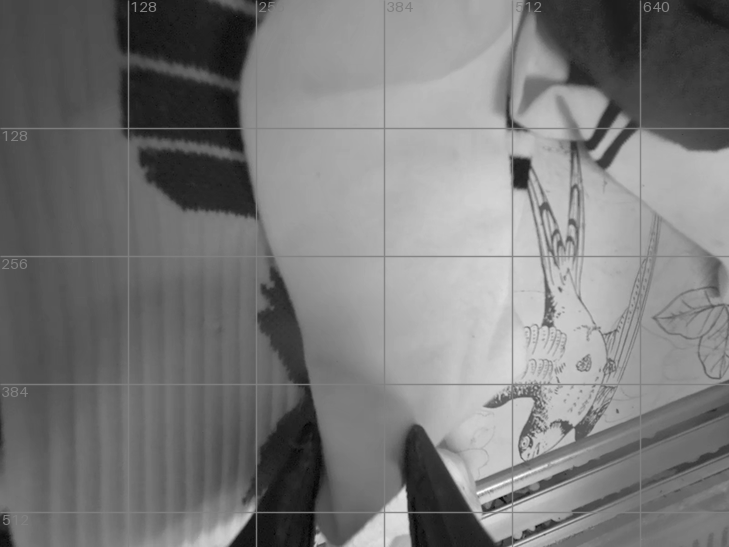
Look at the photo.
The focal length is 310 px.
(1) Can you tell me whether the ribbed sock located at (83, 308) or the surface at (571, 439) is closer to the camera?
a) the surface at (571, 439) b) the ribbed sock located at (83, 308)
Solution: b) the ribbed sock located at (83, 308)
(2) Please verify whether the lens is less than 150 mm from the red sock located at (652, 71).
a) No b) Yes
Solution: b) Yes
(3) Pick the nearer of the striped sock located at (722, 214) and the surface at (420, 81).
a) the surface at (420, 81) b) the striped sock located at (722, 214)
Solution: a) the surface at (420, 81)
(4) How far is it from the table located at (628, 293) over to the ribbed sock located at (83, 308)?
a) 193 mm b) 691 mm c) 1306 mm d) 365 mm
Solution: a) 193 mm
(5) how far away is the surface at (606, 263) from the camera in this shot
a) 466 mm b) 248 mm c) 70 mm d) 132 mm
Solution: d) 132 mm
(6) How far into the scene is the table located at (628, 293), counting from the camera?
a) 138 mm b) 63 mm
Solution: a) 138 mm
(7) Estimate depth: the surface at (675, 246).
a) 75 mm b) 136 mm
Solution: b) 136 mm
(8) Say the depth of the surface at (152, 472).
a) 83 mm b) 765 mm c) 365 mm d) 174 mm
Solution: a) 83 mm
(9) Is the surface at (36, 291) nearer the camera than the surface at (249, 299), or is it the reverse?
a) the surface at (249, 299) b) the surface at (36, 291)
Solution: b) the surface at (36, 291)
